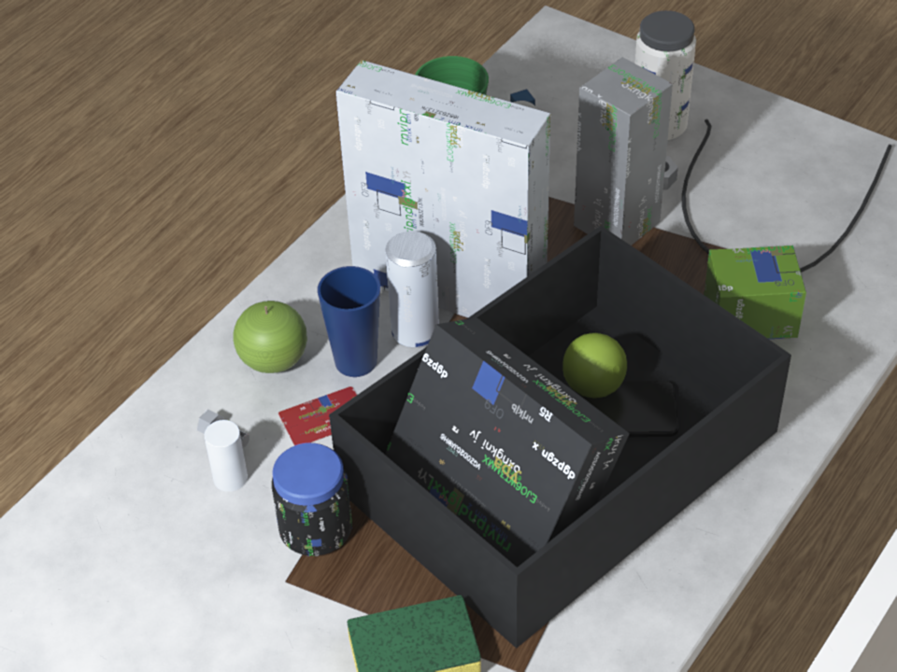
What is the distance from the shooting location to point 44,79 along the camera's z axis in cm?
326.1

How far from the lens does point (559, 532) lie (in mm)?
1578

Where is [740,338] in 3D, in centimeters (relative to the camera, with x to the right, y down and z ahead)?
(29.6, 0.2, 171.1)

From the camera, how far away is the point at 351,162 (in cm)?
178.8

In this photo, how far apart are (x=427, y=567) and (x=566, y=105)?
727 mm

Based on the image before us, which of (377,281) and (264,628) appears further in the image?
(377,281)

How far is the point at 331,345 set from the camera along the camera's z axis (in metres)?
1.81

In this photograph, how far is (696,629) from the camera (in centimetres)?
160.1

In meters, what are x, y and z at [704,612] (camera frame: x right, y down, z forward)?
(0.244, 0.265, 1.614)

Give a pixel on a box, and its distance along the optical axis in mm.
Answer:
(502, 440), 1592 mm

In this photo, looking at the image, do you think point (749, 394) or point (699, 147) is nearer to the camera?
point (749, 394)

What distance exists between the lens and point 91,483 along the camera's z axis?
173.8cm

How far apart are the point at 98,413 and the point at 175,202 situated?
19.58 inches

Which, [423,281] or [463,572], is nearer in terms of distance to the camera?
[463,572]

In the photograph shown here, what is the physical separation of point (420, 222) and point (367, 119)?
13.5cm

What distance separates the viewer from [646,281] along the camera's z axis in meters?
1.78

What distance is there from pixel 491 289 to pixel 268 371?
0.839 feet

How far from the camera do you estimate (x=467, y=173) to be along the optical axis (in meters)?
1.72
